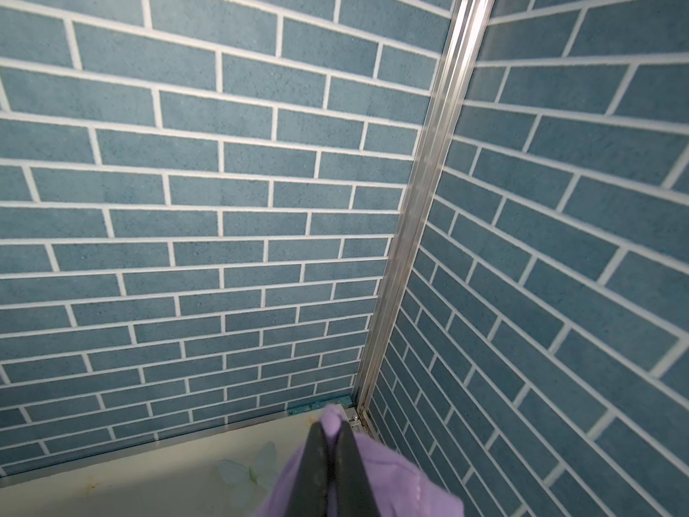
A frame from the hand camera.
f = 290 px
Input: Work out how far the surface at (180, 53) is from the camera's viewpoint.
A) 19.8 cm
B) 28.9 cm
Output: B
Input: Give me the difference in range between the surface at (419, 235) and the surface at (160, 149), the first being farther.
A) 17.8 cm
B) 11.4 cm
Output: A
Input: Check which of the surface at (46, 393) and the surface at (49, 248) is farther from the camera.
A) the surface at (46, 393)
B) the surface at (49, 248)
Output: A
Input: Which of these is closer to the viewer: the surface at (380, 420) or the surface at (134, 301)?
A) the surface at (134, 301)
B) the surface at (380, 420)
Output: A
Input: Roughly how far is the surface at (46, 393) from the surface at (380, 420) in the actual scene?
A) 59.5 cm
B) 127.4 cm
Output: A
